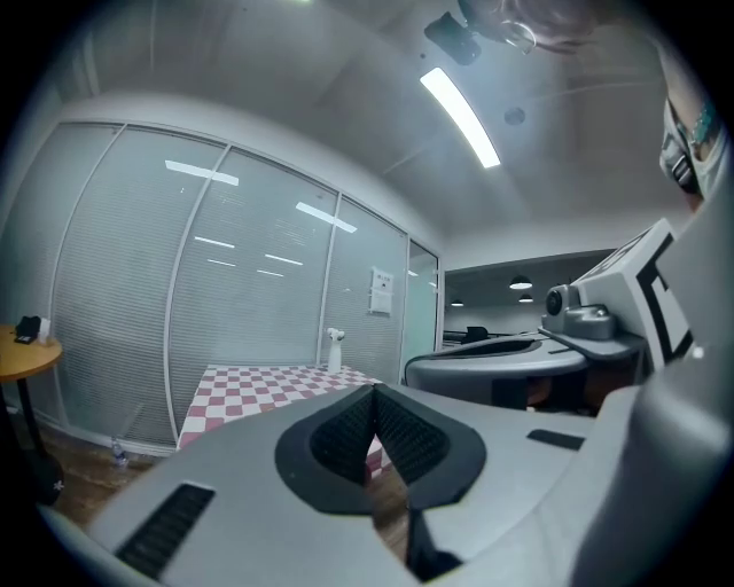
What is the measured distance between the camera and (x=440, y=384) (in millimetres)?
94

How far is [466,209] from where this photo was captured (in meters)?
2.616

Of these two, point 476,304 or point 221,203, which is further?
point 476,304

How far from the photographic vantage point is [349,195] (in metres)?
1.615

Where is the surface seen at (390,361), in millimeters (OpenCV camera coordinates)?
(236, 754, 1877)

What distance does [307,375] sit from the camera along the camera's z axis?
40.05 inches

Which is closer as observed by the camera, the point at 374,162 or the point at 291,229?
the point at 291,229

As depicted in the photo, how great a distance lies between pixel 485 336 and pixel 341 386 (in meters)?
2.015

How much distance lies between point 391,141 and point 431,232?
1495 mm

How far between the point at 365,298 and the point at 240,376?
3.994 feet

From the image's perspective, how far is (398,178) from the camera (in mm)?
2202

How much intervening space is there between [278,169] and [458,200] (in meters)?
2.596

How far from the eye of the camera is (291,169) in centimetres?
124.4

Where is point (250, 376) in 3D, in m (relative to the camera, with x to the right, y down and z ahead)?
(-0.674, 0.464, 0.819)

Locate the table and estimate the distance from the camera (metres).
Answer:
(247, 386), 0.687 metres

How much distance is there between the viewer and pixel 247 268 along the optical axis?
104.4cm

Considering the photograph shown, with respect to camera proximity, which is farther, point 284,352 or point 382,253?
point 382,253

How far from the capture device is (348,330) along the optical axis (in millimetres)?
1549
